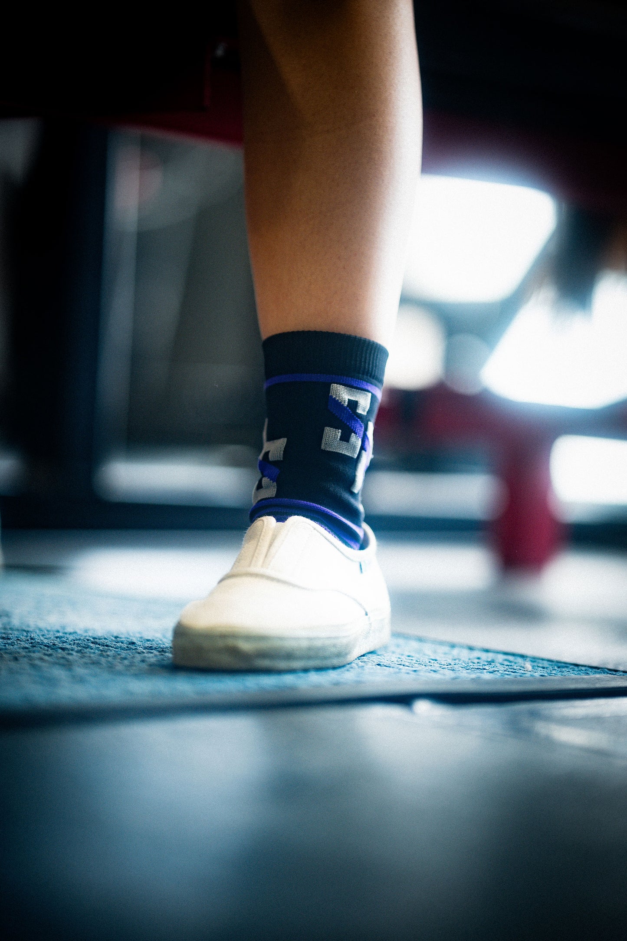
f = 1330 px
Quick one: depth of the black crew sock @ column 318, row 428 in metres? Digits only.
1.040
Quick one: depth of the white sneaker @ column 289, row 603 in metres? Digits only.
0.951
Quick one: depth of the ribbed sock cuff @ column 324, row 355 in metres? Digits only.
1.041
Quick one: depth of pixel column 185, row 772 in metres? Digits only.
0.781
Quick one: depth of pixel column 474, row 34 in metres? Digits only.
1.331
